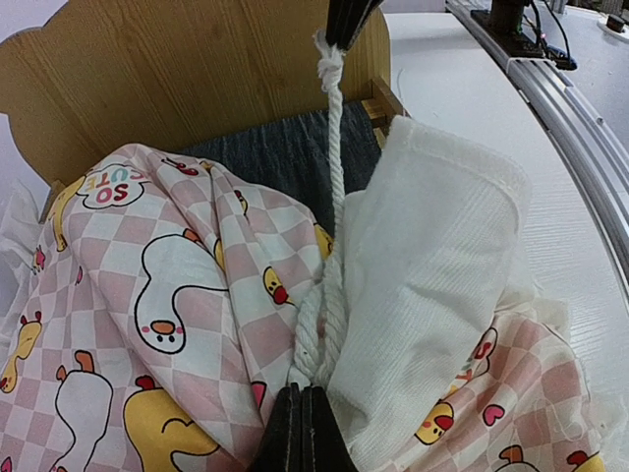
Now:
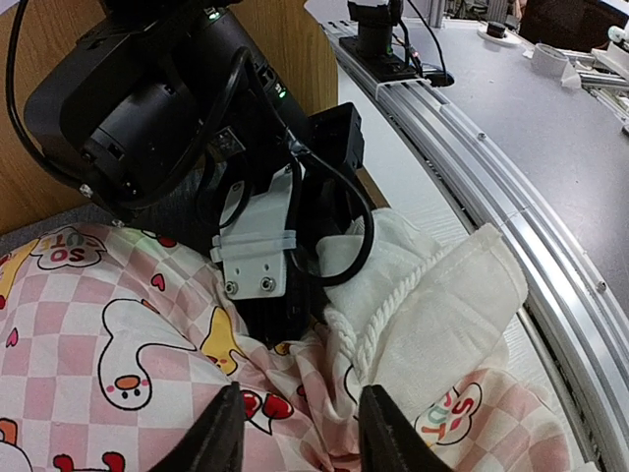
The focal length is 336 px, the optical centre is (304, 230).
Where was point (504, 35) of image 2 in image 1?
[623, 30]
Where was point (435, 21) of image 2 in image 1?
[559, 6]
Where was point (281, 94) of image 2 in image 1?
moved
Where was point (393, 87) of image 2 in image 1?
[523, 63]
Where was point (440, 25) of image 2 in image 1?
[563, 11]
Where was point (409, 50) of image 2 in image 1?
[538, 31]
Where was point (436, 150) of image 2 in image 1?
[561, 125]
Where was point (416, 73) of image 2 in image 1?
[543, 53]
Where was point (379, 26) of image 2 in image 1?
[512, 4]
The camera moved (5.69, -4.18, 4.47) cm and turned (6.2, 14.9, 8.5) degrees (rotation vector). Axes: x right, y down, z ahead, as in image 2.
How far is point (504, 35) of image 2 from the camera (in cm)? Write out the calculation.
Match in image 1: (623, 30)
Lens distortion: too large to triangulate
Depth by eye: about 66.4 cm
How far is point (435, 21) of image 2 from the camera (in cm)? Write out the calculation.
Match in image 1: (559, 6)
Lens distortion: too large to triangulate
Depth by eye: about 69.1 cm
